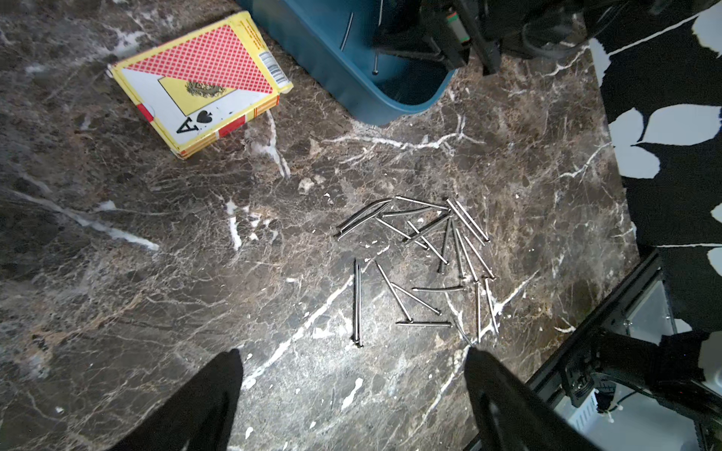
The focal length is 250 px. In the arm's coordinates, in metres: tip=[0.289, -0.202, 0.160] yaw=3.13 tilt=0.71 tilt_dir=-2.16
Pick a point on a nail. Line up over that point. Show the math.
Nail: at (389, 285)
Spot straight below the gripper: (286, 297)
Offset right in the image ≈ 0.106 m
Offset up in the image ≈ 0.003 m
Image right, in the arm's axes = (cos(yaw), sin(yaw)) = (cos(3.13), sin(3.13)) = (-1.000, 0.012)
Image up, in the arm's axes = (-sin(yaw), cos(yaw)) = (-0.012, -1.000)
Move = offset right × image right + offset up × image up = 0.106 × (-1.000, 0.012) + 0.003 × (-0.012, -1.000) = (-0.106, -0.002) m
Goal = tip + move = (0.289, -0.202) + (-0.106, -0.002) = (0.183, -0.204) m
Length of the move = √((-0.106)² + (-0.002)²) = 0.106 m
Lined up before moving (within 0.02 m)? 0.106 ≥ 0.02, so no
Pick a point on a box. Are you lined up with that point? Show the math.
Box: at (201, 83)
Spot straight below the gripper: (286, 297)
Offset right in the image ≈ -0.070 m
Offset up in the image ≈ 0.156 m
Image right, in the arm's axes = (cos(yaw), sin(yaw)) = (cos(3.13), sin(3.13)) = (-1.000, 0.012)
Image up, in the arm's axes = (-sin(yaw), cos(yaw)) = (-0.012, -1.000)
Move = offset right × image right + offset up × image up = -0.070 × (-1.000, 0.012) + 0.156 × (-0.012, -1.000) = (0.068, -0.157) m
Goal = tip + move = (0.289, -0.202) + (0.068, -0.157) = (0.357, -0.359) m
Length of the move = √(0.068² + (-0.157)²) = 0.171 m
Lined up (within 0.02 m)? 0.171 ≥ 0.02, so no
